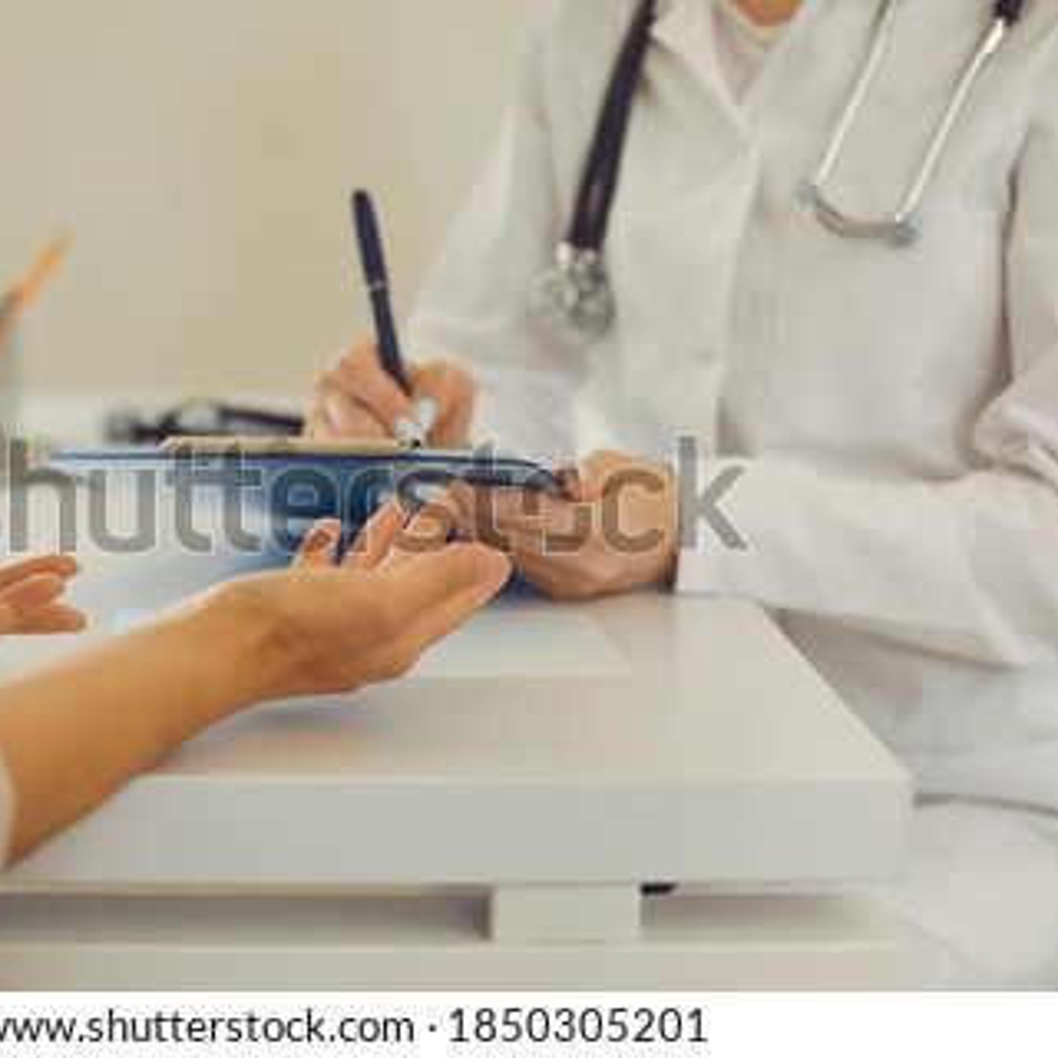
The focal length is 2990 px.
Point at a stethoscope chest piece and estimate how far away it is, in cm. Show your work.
Pixel: (576, 292)
Opposite edges: (563, 243), (590, 335)
Size in the image = sqrt((590 - 563)^2 + (335 - 243)^2) = 96 px
Actual size ≈ 5.7 cm
Depth = focal length * actual size / size in the image = 2990 * 5.7 / 96 = 177.5 cm
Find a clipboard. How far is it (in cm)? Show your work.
Pixel: (312, 471)
Opposite edges: (47, 457), (563, 484)
Size in the image = sqrt((563 - 47)^2 + (484 - 457)^2) = 517 px
Actual size ≈ 24.5 cm
Depth = focal length * actual size / size in the image = 2990 * 24.5 / 517 = 141.7 cm
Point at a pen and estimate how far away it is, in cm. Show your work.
Pixel: (381, 309)
Opposite edges: (358, 193), (411, 444)
Size in the image = sqrt((411 - 358)^2 + (444 - 193)^2) = 257 px
Actual size ≈ 14.1 cm
Depth = focal length * actual size / size in the image = 2990 * 14.1 / 257 = 164.0 cm
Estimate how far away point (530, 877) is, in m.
1.166
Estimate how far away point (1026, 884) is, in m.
1.484
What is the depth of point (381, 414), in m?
1.601
